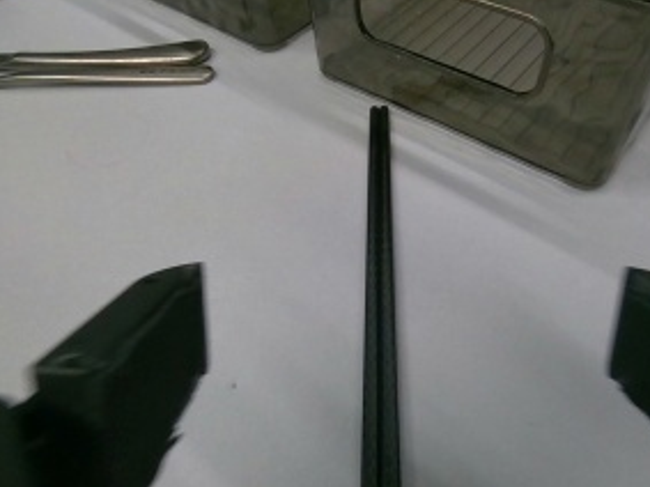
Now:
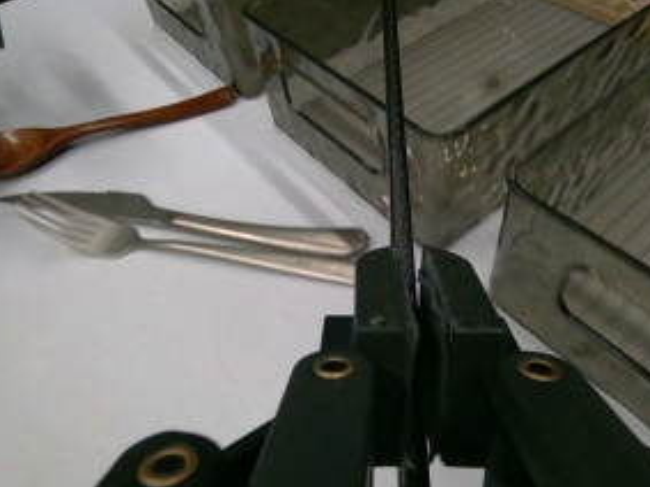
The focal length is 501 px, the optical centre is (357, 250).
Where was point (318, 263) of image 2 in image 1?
[162, 70]
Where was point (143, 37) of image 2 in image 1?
out of view
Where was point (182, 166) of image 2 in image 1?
[24, 25]
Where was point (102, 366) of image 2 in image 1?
out of view
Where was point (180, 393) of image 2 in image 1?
[27, 183]
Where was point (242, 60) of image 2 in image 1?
out of view
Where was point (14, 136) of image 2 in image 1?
out of view
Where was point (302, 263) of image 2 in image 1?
[145, 72]
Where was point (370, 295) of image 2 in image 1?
on the gripper
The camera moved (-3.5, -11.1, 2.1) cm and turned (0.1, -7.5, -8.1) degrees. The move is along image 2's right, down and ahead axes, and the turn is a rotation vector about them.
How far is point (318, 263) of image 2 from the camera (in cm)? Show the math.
Match in image 1: (162, 70)
Lens distortion: small
With the camera's turn undone = (162, 70) rotated by (-0.1, 7.5, 8.1) degrees = (260, 58)
Disparity in y = 58 - 263 = -205 px
Pixels from centre = 58 - 250 = -192 px
Depth = (focal length · move down - pixels from centre · move ahead) / disparity = (501 · (-11.1) - (-192) · 2.1) / (-205) = (-5561.1 - (-403.2)) / (-205) = -5157.9 / (-205) = 25.2 cm
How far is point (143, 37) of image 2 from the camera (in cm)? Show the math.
Match in image 1: out of view, so can't triangulate
Depth ≈ 40.6 cm
